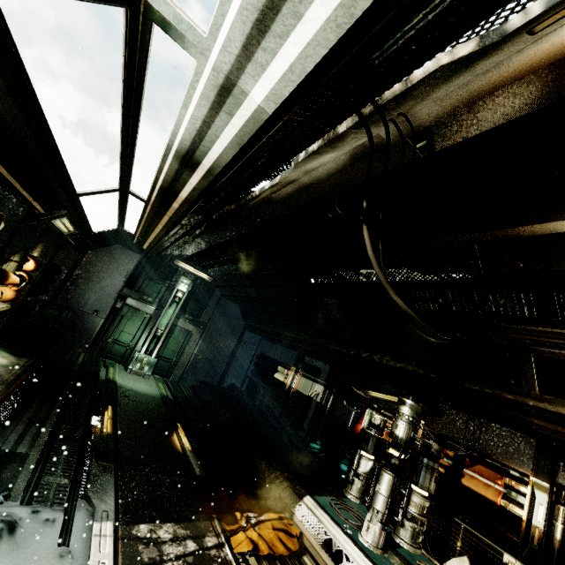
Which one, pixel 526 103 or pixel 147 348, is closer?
pixel 526 103

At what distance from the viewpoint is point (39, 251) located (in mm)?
5770

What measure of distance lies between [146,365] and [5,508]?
308 inches

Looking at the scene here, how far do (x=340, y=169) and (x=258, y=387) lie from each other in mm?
10896

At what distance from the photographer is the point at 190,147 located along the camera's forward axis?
8.95 ft

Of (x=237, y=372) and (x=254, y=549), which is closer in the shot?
(x=254, y=549)

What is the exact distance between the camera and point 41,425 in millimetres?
4805

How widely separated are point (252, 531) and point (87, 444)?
10.4ft

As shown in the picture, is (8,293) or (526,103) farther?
(8,293)

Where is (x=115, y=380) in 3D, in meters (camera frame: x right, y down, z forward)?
(-5.19, 3.03, 8.77)

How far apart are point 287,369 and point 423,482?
7.00 metres

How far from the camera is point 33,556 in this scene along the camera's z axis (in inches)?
104

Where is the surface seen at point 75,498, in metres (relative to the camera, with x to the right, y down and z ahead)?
(-2.59, 2.70, 3.54)

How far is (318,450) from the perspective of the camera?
28.8 ft

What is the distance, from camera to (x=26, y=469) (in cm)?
371

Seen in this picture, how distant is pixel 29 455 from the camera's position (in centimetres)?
398

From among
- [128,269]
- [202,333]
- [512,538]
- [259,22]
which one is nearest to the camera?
[259,22]

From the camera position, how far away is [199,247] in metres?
9.99

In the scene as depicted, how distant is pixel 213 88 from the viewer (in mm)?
1941

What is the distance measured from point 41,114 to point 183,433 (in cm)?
684

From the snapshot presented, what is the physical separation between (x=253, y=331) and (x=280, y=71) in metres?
11.5

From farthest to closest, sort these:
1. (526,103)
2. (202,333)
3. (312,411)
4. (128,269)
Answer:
(202,333) → (128,269) → (312,411) → (526,103)

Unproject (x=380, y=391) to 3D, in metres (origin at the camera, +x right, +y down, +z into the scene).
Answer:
(2.29, 2.54, 6.57)
